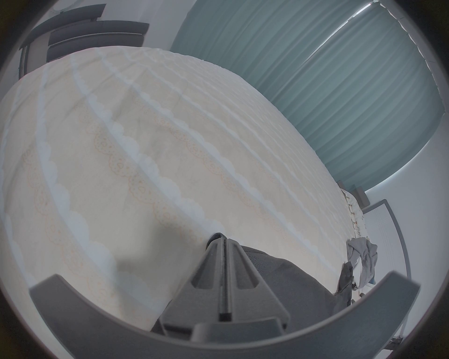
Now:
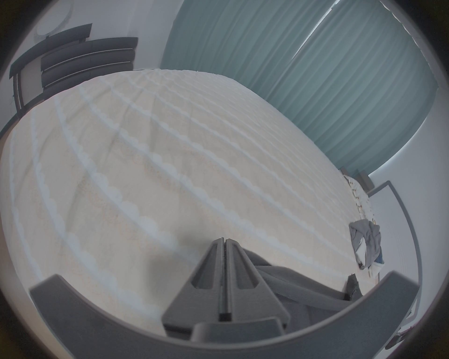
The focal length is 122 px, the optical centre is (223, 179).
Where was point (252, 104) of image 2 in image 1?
[256, 100]
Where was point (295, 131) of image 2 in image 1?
[298, 136]
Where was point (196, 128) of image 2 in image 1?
[185, 105]
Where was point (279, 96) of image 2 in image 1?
[285, 100]
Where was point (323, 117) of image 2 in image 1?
[327, 127]
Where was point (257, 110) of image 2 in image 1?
[261, 107]
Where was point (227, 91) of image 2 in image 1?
[232, 83]
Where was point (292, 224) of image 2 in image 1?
[295, 244]
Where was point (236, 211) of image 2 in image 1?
[222, 222]
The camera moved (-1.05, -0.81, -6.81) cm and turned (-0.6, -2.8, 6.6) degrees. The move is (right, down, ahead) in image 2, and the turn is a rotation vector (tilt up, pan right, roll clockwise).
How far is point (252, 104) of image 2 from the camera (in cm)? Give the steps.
In image 1: (256, 100)
Lens distortion: too large to triangulate
Estimated depth: about 59.9 cm
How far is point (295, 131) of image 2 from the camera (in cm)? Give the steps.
In image 1: (298, 136)
Lens distortion: too large to triangulate
Estimated depth: about 73.3 cm
